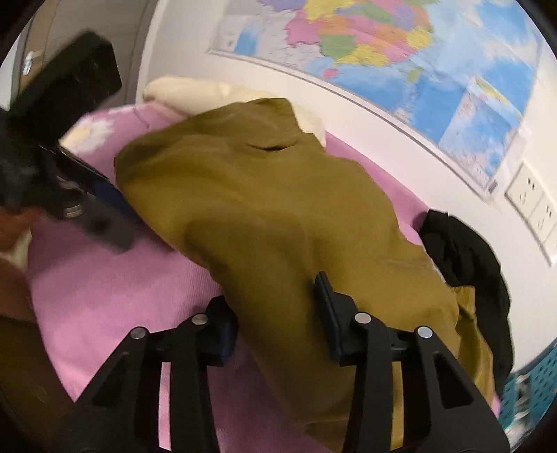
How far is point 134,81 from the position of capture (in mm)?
911

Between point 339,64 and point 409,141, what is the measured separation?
0.234 m

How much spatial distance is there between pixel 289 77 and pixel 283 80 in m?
0.021

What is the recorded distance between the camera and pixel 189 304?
0.137 m

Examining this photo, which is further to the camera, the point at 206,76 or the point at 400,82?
the point at 206,76

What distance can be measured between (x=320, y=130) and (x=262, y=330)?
1.426ft

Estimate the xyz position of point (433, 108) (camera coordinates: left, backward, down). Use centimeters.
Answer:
(-30.3, -29.2, -23.7)

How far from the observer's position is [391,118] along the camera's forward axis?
14.13 inches

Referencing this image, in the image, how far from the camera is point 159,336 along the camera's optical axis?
6.8 centimetres

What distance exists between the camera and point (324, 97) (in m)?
0.431

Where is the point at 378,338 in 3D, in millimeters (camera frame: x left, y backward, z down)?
(-34, -62, 38)

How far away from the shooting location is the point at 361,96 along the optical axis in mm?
377

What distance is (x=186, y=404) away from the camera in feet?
0.126

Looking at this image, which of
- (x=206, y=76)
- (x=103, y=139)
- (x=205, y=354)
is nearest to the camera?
(x=205, y=354)

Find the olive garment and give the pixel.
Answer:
(264, 216)

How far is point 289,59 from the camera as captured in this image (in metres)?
0.437

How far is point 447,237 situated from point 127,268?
42.8 centimetres

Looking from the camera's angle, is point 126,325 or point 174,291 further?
point 174,291
